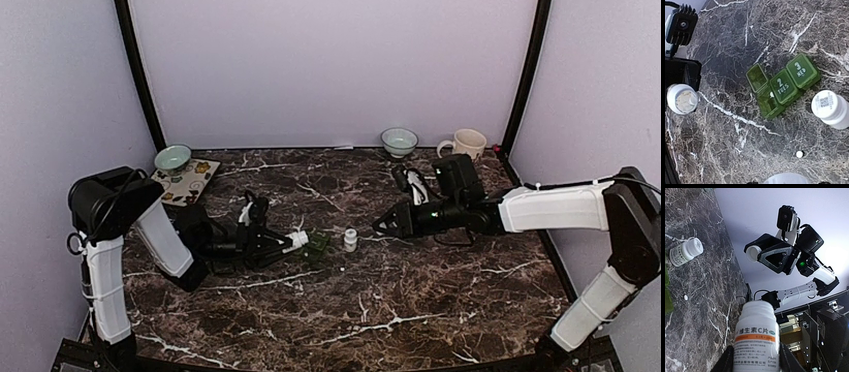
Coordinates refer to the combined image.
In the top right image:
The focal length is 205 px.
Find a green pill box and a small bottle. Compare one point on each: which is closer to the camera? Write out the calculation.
Green pill box: pixel (784, 84), depth ≈ 24.4 cm
Small bottle: pixel (833, 109), depth ≈ 16.7 cm
Comparison: 16.7 < 24.4
Closer: small bottle
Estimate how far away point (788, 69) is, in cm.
24.7
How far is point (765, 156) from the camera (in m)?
0.257
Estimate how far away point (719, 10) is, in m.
0.498
